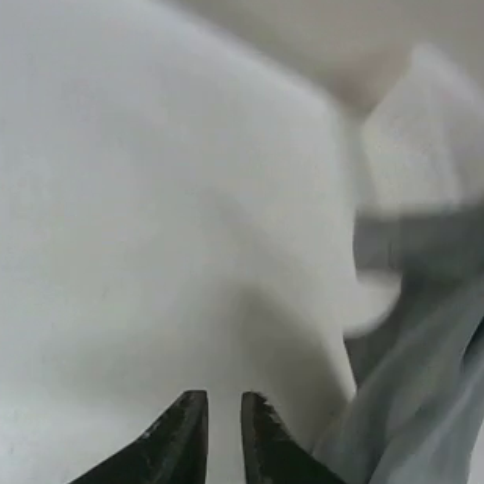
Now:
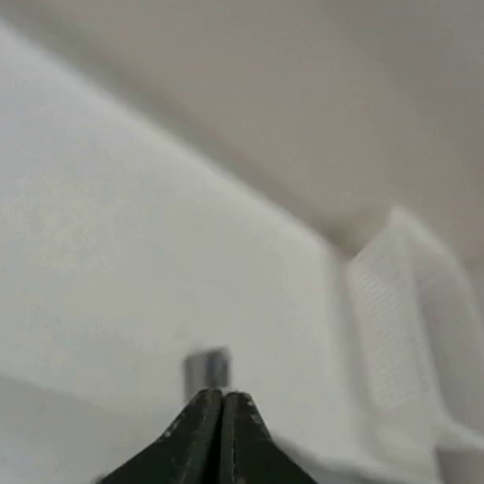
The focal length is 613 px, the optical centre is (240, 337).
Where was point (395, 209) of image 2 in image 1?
[416, 48]
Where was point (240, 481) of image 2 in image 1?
on the gripper
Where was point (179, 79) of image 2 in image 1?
out of view
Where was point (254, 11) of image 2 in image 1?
out of view
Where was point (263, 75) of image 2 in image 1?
out of view
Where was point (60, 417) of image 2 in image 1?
[5, 383]
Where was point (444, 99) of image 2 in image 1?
out of view
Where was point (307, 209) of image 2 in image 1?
[307, 60]
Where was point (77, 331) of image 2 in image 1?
[16, 263]
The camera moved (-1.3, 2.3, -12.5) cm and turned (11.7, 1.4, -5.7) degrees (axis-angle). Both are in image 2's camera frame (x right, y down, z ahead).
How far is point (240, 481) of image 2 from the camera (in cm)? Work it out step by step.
Match in image 1: it moves with the camera, so can't triangulate
Depth by eye ≈ 8.8 cm
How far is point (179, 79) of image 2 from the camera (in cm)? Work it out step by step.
Match in image 1: out of view, so can't triangulate
Depth by eye ≈ 68.4 cm
